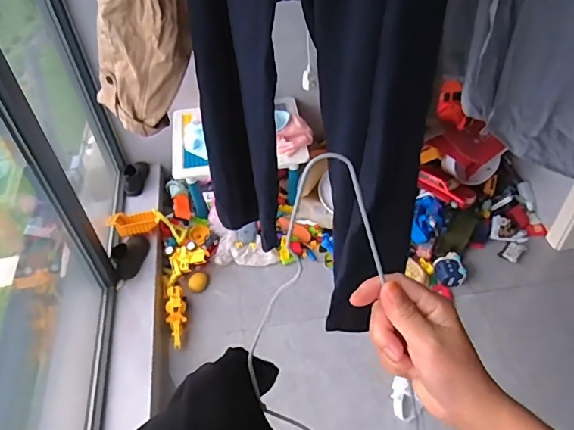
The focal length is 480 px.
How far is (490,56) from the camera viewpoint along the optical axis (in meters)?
1.009

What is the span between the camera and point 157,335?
5.147 ft

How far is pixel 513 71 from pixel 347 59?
0.643 m

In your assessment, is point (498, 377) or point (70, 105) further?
point (70, 105)

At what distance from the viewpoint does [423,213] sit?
5.886ft

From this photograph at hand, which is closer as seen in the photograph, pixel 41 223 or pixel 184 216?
pixel 41 223

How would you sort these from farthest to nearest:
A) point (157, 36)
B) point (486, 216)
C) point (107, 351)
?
point (486, 216), point (107, 351), point (157, 36)

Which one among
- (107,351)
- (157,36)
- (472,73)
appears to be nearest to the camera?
(157,36)

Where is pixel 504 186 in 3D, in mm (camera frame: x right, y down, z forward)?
(900, -117, 2001)

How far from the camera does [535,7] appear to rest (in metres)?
0.951

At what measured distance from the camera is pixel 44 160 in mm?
1254

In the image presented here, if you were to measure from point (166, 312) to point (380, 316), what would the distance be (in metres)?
1.360

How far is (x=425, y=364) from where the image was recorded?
1.158ft

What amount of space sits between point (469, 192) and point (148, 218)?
1205mm

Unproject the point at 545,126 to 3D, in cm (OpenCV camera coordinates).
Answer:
(62.4, -21.3, 116.8)

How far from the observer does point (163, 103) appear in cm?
79.6

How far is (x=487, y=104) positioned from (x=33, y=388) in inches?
58.10

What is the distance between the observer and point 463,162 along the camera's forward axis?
1.805 m

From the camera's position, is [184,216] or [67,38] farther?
[184,216]

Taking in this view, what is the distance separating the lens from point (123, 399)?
1357 millimetres

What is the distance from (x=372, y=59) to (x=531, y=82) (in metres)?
0.699

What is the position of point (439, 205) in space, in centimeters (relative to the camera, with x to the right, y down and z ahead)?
(57.3, -3.6, 181.7)

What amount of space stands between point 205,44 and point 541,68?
737 mm
